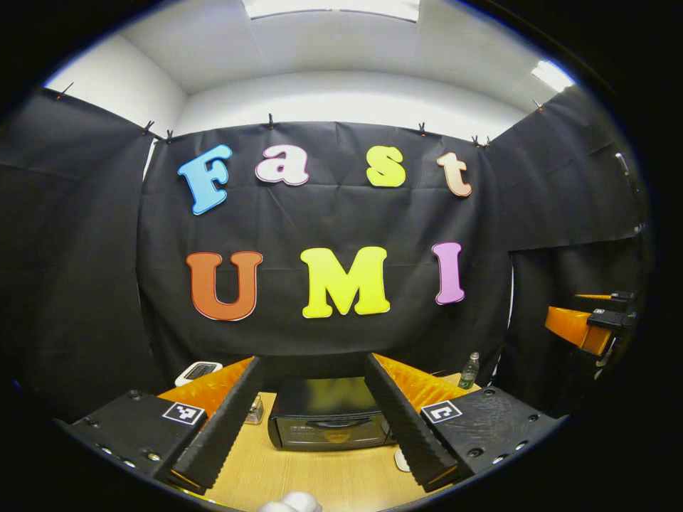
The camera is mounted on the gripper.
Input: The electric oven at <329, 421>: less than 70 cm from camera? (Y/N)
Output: Y
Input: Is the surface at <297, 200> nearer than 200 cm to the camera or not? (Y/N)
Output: Y
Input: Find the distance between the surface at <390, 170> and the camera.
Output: In this image, the depth of the surface at <390, 170> is roughly 92.2 cm.
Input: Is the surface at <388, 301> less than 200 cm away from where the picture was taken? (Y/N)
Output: Y
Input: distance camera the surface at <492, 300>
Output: The surface at <492, 300> is at a depth of 85.3 cm.
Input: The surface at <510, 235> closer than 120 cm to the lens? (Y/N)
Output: Y
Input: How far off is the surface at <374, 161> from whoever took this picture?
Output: The distance between the lens and the surface at <374, 161> is 91.4 cm.
